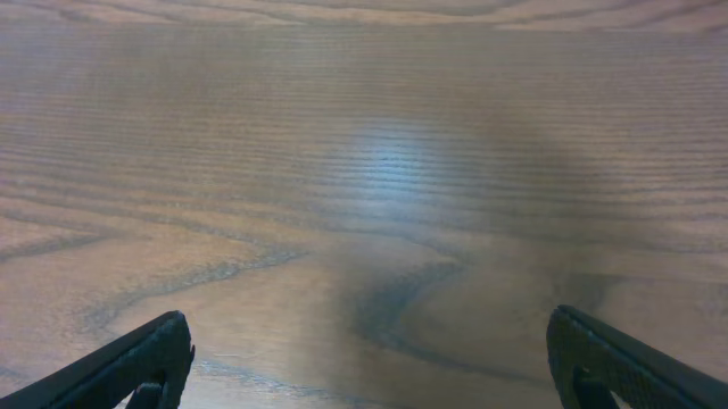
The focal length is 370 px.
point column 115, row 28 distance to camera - 28.6 cm.
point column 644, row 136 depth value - 21.5 cm.
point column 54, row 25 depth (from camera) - 29.1 cm.
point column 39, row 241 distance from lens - 20.4 cm.
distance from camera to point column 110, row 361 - 7.2 cm.
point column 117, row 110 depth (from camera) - 24.6 cm.
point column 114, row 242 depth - 20.1 cm.
